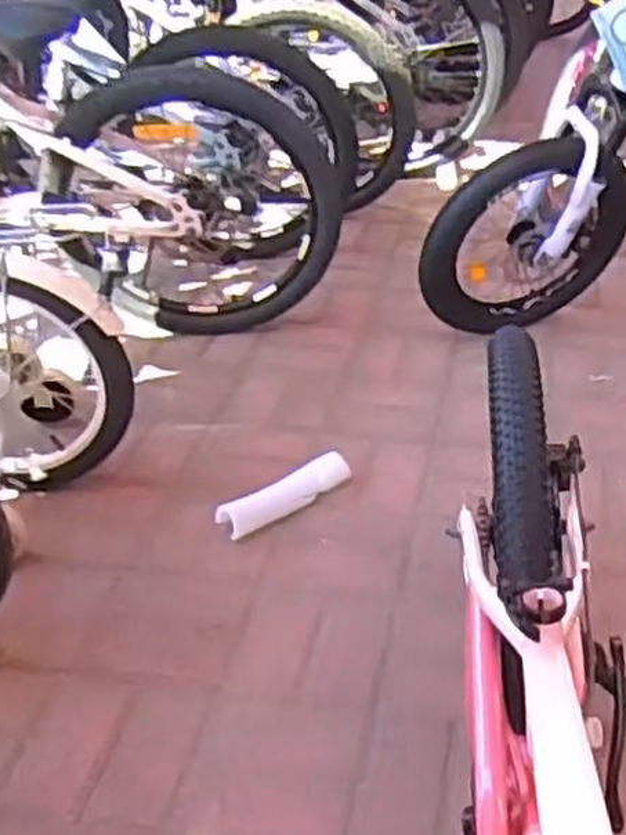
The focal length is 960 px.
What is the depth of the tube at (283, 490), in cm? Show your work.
Endpoints: (219, 524), (346, 461)
Real span ≈ 21.7 cm
Span in pixels = √((346 - 219)² + (524 - 461)²) = 142 px
Distance from the camera = focal length · real span / span in pixels = 960 · 21.7 / 142 = 146.7 cm
